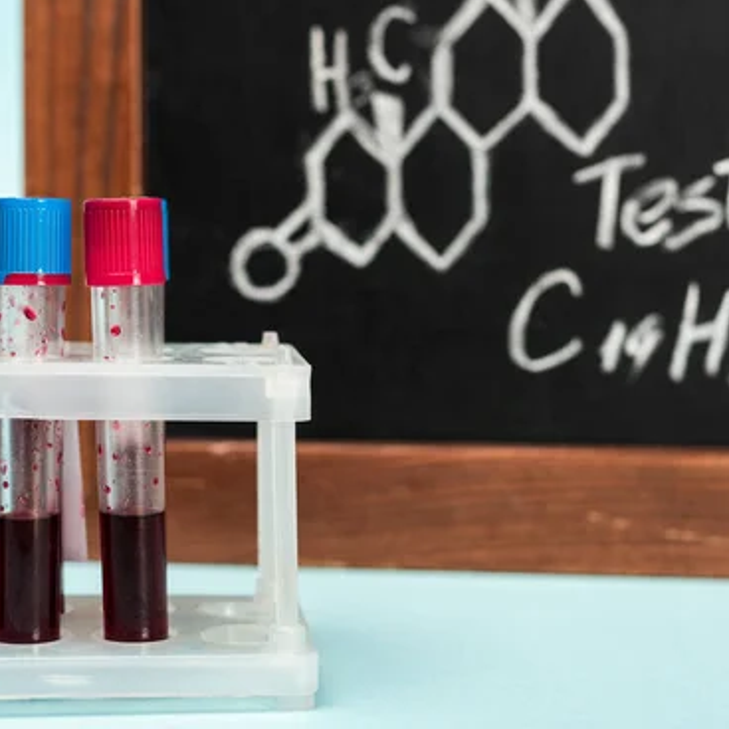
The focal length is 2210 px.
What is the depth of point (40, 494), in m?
0.421
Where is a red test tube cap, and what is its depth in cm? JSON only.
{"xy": [123, 240], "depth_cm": 41.3}
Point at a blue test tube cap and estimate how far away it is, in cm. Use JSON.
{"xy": [30, 238], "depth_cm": 41.4}
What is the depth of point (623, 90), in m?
0.519
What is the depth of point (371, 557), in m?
0.526
